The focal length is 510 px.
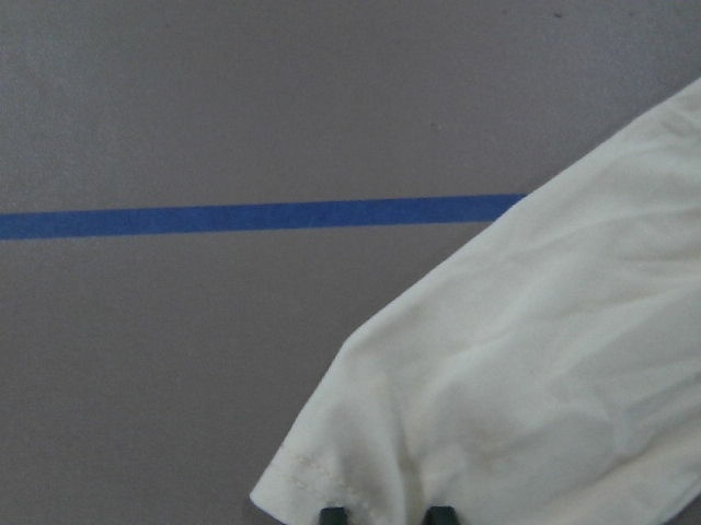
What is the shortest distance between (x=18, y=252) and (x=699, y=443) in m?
0.230

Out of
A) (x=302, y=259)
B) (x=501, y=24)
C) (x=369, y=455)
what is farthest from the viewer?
(x=501, y=24)

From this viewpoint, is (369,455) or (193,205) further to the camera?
(193,205)

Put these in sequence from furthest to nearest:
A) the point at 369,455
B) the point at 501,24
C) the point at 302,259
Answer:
the point at 501,24, the point at 302,259, the point at 369,455

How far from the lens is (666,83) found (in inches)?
7.50

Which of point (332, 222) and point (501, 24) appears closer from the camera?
point (332, 222)

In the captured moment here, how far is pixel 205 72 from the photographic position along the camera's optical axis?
19.5cm

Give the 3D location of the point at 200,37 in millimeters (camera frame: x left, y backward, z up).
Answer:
(59, -199, 89)

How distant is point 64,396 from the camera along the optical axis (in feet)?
0.538

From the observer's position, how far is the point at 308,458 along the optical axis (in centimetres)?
15.5

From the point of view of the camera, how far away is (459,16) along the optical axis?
20.0 centimetres

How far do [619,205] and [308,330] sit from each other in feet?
0.373

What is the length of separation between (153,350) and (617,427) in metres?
0.146

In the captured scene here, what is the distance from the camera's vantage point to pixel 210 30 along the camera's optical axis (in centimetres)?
20.0

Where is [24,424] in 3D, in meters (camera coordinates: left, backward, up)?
(0.104, -0.162, -0.051)

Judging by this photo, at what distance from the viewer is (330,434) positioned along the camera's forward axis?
0.155 meters

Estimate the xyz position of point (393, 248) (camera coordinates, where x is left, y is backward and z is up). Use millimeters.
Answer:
(-15, -175, 6)

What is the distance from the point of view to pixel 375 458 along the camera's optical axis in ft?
0.503

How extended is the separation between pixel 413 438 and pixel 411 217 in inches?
2.88

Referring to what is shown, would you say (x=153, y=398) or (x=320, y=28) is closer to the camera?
(x=153, y=398)

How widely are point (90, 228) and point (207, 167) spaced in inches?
1.80

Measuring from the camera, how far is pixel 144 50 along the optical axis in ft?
0.649

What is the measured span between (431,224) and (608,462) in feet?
0.301
